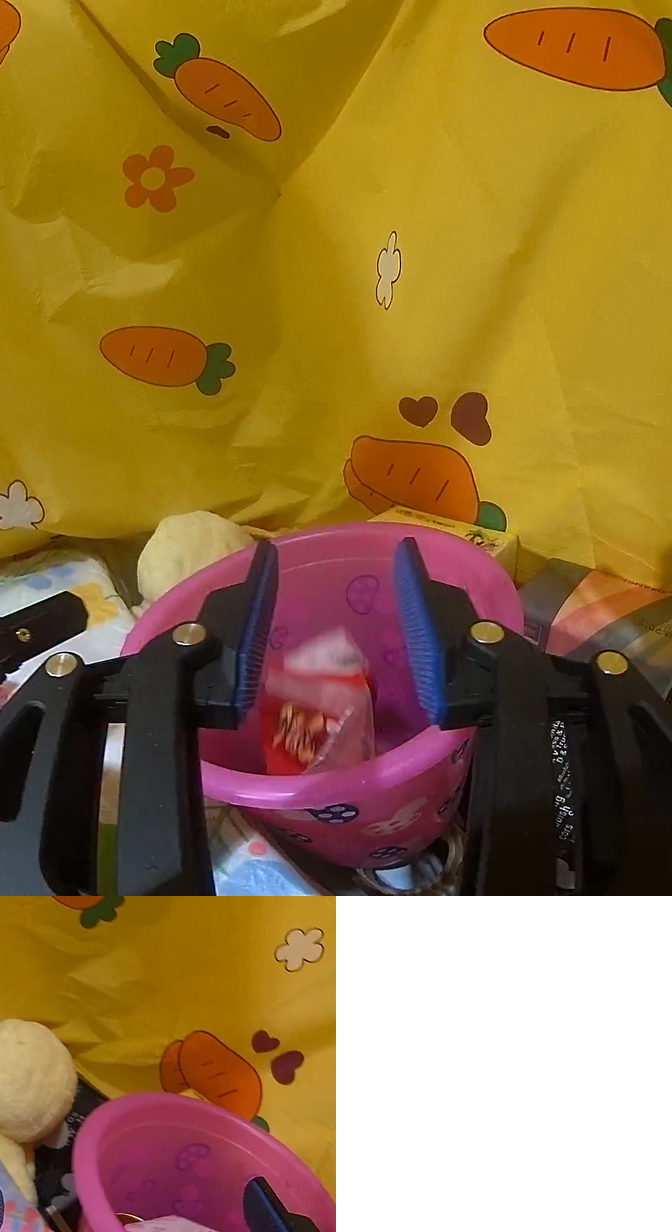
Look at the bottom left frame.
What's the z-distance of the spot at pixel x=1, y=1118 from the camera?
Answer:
About 312 millimeters from the camera.
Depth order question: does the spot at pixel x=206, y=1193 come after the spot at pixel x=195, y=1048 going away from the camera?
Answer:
no
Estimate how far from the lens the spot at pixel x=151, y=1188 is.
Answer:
Looks like 357 millimeters.
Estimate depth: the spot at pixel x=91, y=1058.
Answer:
Its depth is about 544 millimeters.
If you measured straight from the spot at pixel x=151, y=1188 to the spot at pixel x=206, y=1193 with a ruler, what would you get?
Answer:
About 65 millimeters, straight-line.
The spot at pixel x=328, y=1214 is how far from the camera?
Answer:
The depth is 259 millimeters.
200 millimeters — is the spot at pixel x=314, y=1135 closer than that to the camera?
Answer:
no
